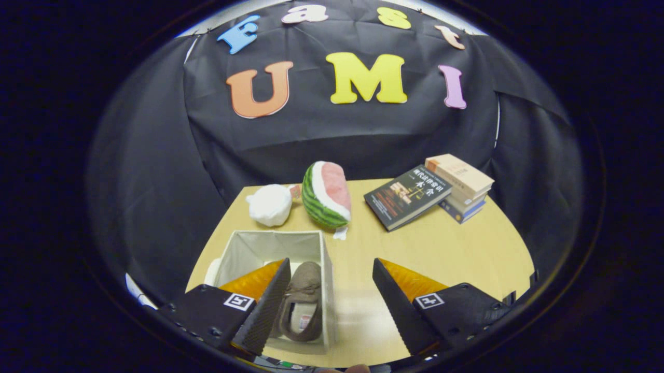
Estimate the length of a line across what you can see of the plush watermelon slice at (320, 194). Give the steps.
Actual size ≈ 13.7 cm
Edge pixels: (302, 194), (349, 194)
Apparent size = 349 − 302 = 47 px
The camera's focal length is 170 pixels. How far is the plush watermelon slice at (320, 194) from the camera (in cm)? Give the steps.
Distance = focal length × actual size / apparent size = 170 × 13.7 / 47 = 49.6 cm
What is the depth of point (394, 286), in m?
0.092
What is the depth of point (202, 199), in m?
0.703
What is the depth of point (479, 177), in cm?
45.0
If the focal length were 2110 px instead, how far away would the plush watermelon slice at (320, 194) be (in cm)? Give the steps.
Distance = focal length × actual size / apparent size = 2110 × 13.7 / 47 = 615.0 cm
